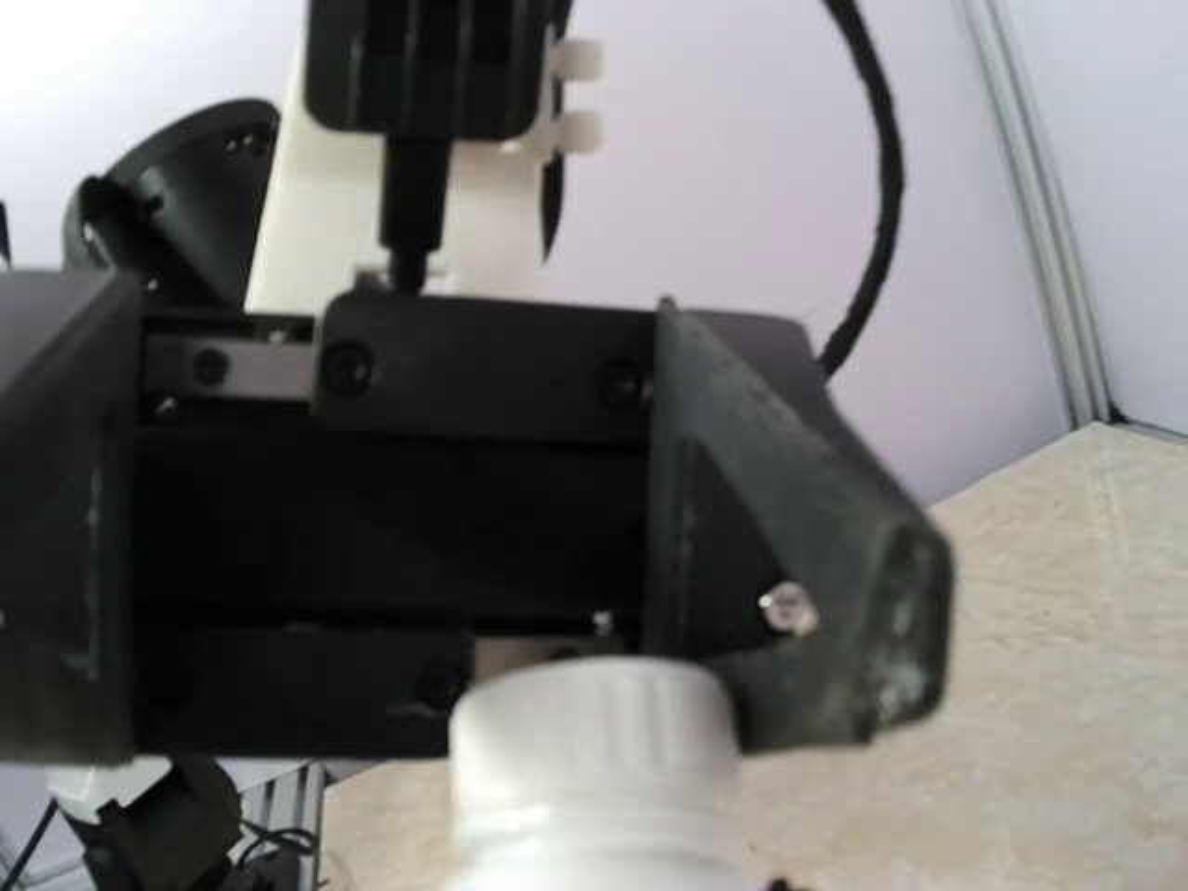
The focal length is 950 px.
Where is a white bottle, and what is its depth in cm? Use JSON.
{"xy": [596, 765], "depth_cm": 8.0}
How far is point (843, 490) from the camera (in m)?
0.079
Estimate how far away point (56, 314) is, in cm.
9.5
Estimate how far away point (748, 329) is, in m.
0.122
